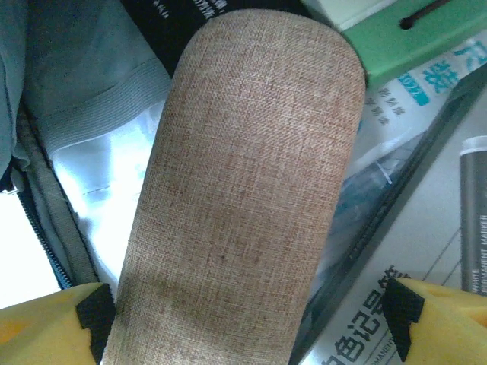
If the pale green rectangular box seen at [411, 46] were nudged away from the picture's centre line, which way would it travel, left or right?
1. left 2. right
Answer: 2
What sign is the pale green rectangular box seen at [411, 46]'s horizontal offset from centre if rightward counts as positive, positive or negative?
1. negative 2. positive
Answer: 2
